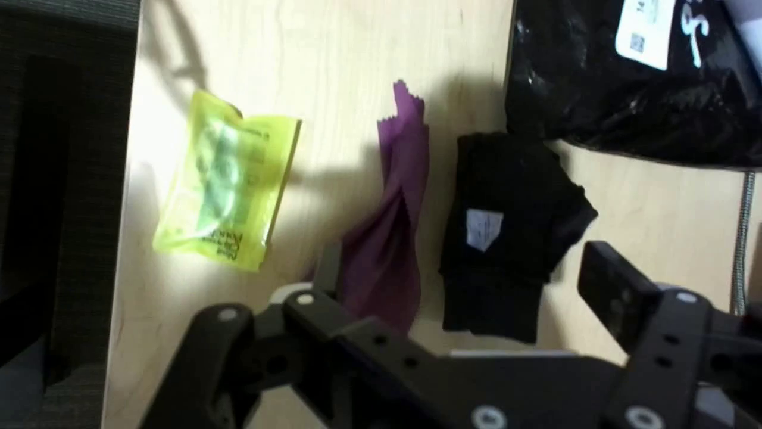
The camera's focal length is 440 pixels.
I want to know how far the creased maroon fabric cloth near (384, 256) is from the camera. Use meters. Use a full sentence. Along the camera's viewing axis, the creased maroon fabric cloth near (384, 256) is 0.294m out.
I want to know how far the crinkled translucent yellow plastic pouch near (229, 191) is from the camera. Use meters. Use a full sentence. Along the camera's viewing axis, the crinkled translucent yellow plastic pouch near (229, 191) is 0.272m out.
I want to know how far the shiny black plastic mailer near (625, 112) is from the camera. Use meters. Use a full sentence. Along the camera's viewing axis, the shiny black plastic mailer near (625, 112) is 0.308m out.
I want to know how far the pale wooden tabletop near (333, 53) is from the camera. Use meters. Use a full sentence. Along the camera's viewing axis, the pale wooden tabletop near (333, 53) is 0.285m out.
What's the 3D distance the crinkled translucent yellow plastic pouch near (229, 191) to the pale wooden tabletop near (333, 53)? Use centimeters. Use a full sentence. The crinkled translucent yellow plastic pouch near (229, 191) and the pale wooden tabletop near (333, 53) are 11.1cm apart.
